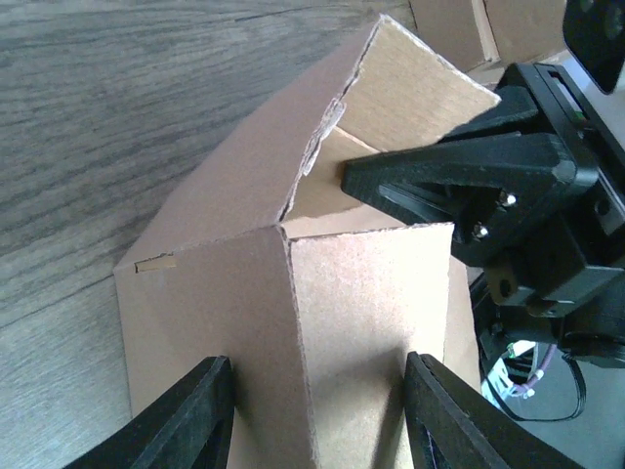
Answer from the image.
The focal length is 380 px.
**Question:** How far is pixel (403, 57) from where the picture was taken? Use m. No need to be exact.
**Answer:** 0.10

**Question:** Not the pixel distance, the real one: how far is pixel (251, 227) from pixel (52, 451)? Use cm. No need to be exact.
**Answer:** 20

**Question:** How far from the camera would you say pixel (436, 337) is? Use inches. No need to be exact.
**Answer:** 4

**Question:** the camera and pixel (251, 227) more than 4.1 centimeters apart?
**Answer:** yes

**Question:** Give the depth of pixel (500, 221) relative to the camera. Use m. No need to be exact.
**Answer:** 0.15

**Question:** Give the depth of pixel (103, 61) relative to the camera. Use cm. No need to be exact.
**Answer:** 22

